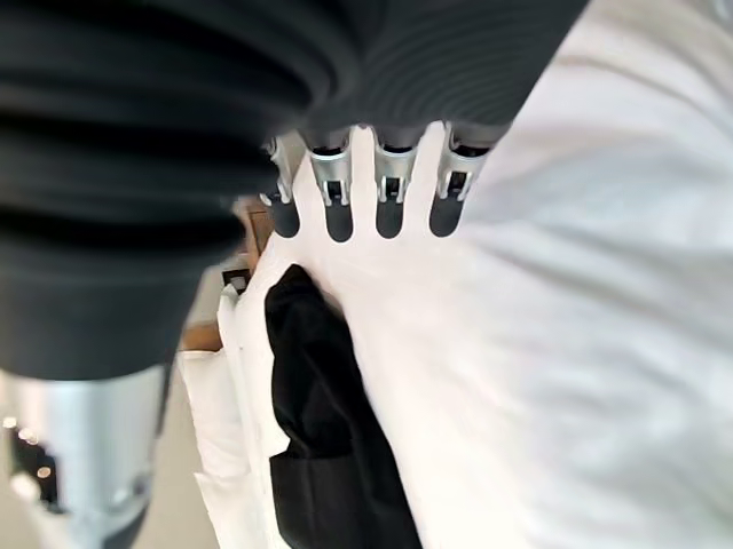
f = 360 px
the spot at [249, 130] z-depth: 6.1 centimetres
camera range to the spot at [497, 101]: 8.2 centimetres
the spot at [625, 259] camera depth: 22.3 centimetres
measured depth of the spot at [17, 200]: 5.2 centimetres
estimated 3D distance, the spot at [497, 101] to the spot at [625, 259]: 19.7 centimetres
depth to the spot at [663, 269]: 21.7 centimetres
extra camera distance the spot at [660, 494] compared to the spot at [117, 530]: 10.9 centimetres
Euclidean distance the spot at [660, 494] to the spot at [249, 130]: 28.6 centimetres
